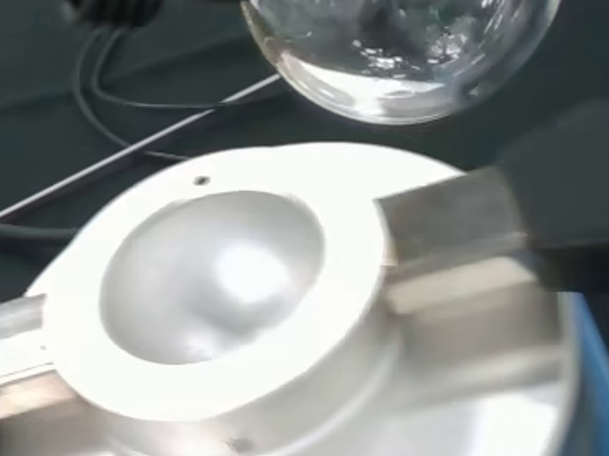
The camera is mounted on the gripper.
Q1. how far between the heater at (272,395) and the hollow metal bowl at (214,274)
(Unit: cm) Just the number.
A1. 4.7

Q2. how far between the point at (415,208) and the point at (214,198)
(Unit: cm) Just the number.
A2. 4.7

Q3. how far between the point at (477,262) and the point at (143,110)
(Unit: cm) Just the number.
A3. 30.2

